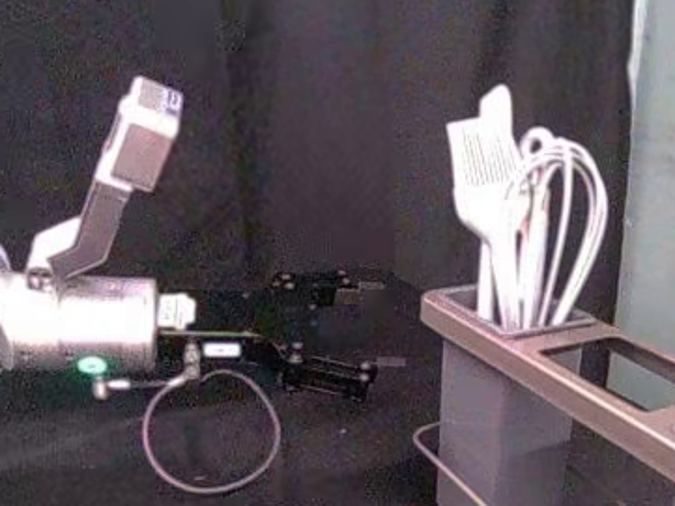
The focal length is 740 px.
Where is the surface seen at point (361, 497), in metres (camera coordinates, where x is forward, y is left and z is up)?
(0.468, -0.016, -0.160)

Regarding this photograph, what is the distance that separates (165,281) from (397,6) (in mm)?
420

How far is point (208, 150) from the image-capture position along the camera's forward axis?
33.68 inches

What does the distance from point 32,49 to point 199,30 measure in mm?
165

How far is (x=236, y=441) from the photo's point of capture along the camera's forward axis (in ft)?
1.769

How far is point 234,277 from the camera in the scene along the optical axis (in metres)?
0.913

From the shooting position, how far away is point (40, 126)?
0.801 m

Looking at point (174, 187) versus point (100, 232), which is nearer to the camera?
point (100, 232)

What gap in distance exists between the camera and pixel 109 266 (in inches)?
33.98

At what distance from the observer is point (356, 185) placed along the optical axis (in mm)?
940

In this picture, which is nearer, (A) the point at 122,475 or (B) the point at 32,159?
(A) the point at 122,475

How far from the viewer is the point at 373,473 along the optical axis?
49.5 cm

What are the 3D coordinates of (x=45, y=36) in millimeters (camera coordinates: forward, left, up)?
(775, 288, 214)

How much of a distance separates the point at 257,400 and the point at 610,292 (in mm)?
561

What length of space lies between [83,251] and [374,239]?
1.947ft

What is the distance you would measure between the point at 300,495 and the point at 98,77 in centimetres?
52.1

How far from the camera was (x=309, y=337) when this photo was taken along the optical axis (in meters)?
0.451

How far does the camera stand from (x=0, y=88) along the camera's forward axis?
30.67 inches

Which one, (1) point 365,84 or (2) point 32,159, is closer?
(2) point 32,159

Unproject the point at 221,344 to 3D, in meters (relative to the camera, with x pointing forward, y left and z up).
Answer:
(0.444, 0.069, -0.055)

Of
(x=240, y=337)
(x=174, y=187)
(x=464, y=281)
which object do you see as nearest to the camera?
(x=240, y=337)

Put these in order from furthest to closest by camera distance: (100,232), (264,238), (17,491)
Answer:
(264,238)
(17,491)
(100,232)

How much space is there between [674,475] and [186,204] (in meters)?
0.714
